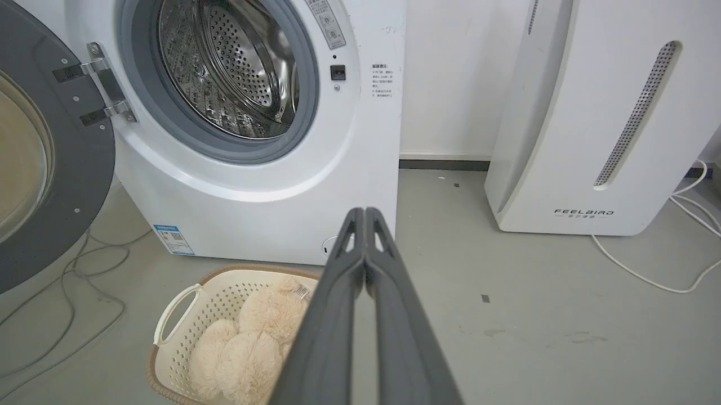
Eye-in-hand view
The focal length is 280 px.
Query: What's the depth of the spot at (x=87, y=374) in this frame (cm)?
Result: ~53.7 centimetres
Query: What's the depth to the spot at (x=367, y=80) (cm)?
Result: ~40.2 centimetres
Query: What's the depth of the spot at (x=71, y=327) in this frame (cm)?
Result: ~62.7 centimetres
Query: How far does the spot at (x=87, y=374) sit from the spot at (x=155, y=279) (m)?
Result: ~0.242 metres
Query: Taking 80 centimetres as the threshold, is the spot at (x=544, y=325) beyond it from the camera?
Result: No
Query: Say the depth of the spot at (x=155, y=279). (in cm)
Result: ~72.8 centimetres
